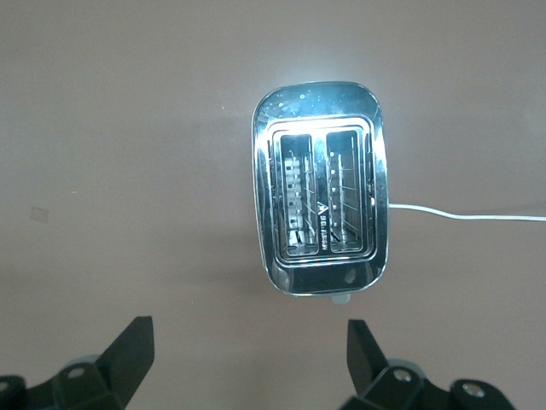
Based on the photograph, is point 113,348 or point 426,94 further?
point 426,94

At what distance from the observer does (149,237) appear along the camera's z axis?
1.876ft

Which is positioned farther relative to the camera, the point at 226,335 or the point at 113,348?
the point at 226,335

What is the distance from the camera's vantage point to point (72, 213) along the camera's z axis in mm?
567

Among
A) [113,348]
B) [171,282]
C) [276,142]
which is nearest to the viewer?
[113,348]

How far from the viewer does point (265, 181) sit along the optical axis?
0.38 metres

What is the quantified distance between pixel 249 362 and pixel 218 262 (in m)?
0.19

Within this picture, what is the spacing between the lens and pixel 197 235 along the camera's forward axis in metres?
0.57

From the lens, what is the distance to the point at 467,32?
1.768ft

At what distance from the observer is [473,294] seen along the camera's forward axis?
58.6cm

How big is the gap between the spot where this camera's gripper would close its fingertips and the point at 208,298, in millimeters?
446

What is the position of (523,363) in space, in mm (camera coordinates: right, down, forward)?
(455, 288, 600)

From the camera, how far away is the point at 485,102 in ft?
1.80

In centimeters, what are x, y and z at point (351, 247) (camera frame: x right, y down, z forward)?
(9.4, 5.0, 40.5)

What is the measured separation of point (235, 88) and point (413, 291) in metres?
0.47

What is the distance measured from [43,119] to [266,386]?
0.61 metres

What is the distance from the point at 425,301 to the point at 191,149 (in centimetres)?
49.0

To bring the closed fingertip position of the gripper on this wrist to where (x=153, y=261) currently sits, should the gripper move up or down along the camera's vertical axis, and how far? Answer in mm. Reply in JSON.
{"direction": "down", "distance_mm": 37}

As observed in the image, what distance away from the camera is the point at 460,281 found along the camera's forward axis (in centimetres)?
58.3

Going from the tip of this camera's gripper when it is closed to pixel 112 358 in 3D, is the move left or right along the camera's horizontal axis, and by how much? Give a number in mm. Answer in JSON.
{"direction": "left", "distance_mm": 47}

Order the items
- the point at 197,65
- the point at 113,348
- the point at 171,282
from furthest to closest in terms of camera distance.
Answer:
the point at 171,282 → the point at 197,65 → the point at 113,348

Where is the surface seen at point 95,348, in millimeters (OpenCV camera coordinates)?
(-327, 258, 593)

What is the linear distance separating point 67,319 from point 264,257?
0.43 m

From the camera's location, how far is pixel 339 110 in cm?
37.0

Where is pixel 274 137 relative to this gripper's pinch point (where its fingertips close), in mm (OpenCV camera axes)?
(10, -138, 214)

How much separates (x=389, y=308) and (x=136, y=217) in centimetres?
47.4
